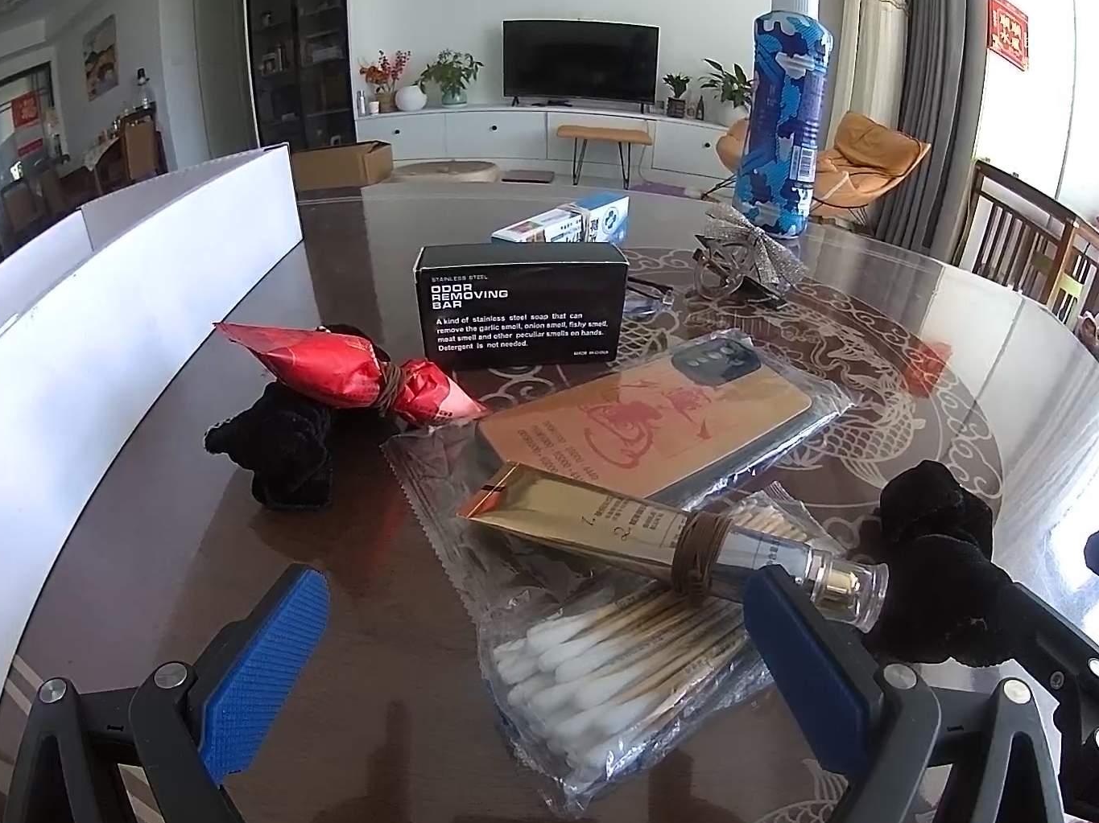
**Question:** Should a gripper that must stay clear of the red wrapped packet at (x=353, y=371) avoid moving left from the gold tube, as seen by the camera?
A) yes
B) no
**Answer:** A

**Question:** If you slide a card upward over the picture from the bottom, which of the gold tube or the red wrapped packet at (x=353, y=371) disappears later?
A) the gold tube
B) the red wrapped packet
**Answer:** B

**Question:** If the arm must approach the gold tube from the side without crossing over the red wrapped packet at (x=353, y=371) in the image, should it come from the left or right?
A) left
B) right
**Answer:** B

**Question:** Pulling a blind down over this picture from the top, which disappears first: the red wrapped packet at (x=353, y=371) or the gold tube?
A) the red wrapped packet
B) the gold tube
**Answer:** A

